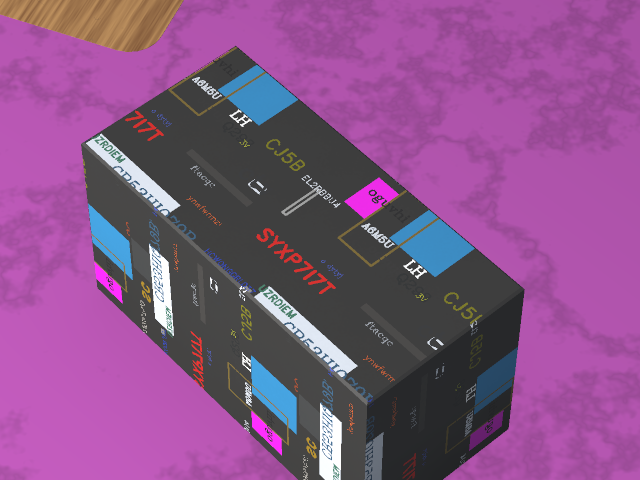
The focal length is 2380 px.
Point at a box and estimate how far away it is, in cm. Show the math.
Location: (300, 281)
Edges: (107, 127), (484, 446)
Size in the image = √((484 − 107)² + (446 − 127)²) = 494 px
True size ≈ 14.8 cm
Depth = focal length × true size ÷ size in the image = 2380 × 14.8 ÷ 494 = 71.3 cm
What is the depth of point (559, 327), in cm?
74.9
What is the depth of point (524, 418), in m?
0.73
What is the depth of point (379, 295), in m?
0.67
